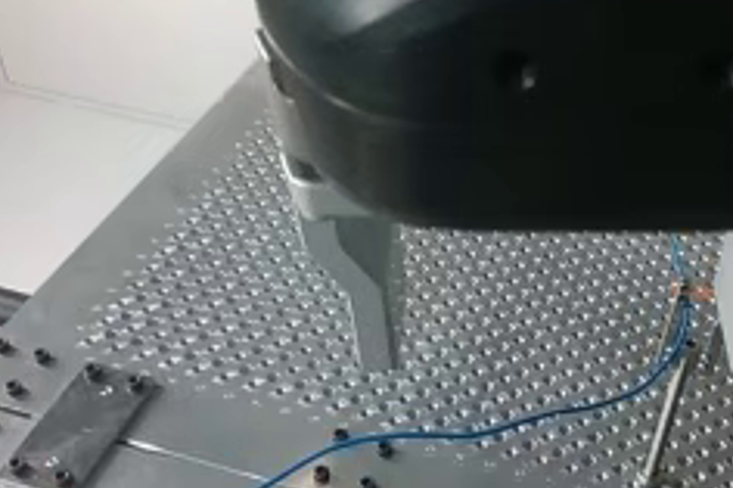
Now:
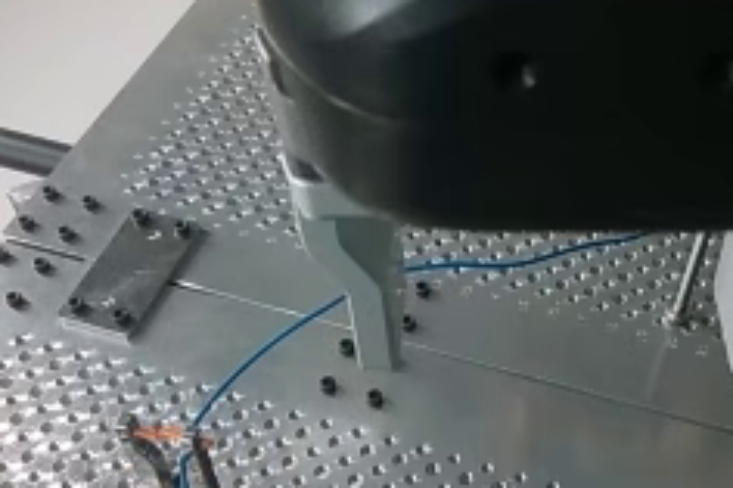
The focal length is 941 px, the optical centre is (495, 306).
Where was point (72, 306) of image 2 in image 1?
[13, 466]
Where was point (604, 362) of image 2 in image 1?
out of view
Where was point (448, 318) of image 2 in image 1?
[411, 481]
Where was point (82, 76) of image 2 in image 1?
[57, 217]
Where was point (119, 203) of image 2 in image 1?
[72, 356]
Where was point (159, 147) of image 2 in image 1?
[120, 299]
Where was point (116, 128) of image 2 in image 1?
[77, 279]
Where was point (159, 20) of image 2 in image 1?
[139, 164]
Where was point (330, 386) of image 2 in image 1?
out of view
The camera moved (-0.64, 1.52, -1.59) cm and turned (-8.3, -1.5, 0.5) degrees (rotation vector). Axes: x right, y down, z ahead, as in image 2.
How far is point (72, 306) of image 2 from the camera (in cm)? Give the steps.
Match in image 1: (13, 466)
Lens distortion: small
Without the rotation = (13, 466) rotated by (8.3, 1.5, -0.5) degrees = (51, 331)
Parallax in y = 331 - 306 = 25 px
Pixels from centre = 331 - 306 = 25 px
Depth = (focal length * move down - pixels from centre * move ahead) / parallax = (941 * 1.52 - 25 * (-1.59)) / 25 = (1430.32 - (-39.75)) / 25 = 1470.07 / 25 = 58.8 cm
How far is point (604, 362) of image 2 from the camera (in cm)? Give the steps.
Match in image 1: out of view, so can't triangulate
Depth by eye ~ 59.9 cm
